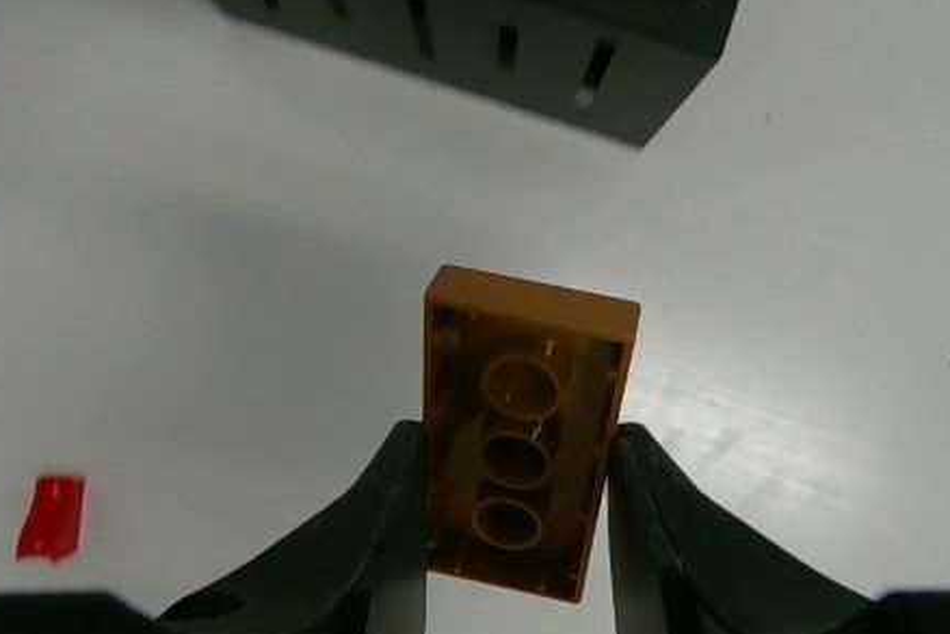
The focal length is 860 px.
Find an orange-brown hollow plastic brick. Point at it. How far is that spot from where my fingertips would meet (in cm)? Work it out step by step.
Where the fingertips would meet: pixel (523, 437), depth ≈ 14.9 cm
Orange-brown hollow plastic brick: pixel (526, 368), depth ≈ 13.2 cm
Forward = object depth − fingertip depth = 13.2 − 14.9 = -1.7 cm
Right of the fingertips ≈ 0.1 cm
Down from the fingertips ≈ -1.3 cm
Total distance = √(forward² + right² + down²) = √((-1.7)² + 0.1² + (-1.3)²) = 2.1 cm
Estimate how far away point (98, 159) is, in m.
0.354
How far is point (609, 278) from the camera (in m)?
0.368
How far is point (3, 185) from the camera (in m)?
0.351
